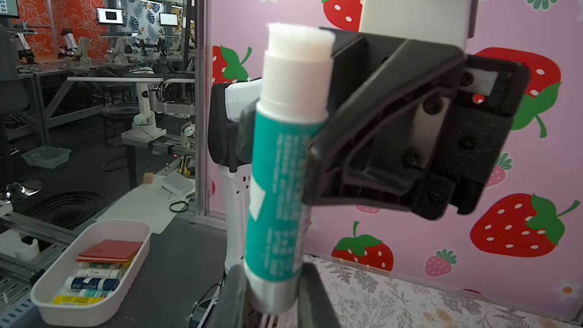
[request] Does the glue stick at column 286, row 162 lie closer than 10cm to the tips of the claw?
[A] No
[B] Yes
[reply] B
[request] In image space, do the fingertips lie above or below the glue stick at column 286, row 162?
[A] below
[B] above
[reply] A
